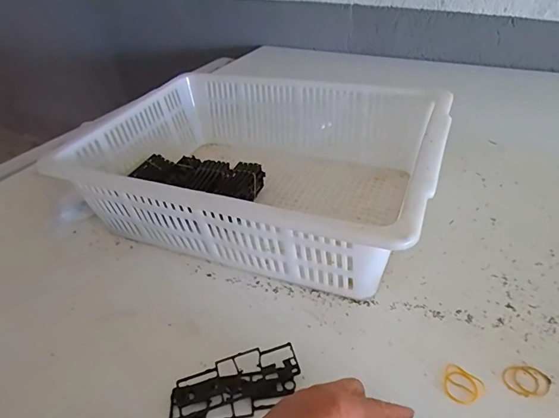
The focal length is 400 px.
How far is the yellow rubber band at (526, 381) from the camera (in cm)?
38.2
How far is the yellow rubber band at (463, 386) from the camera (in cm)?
38.1
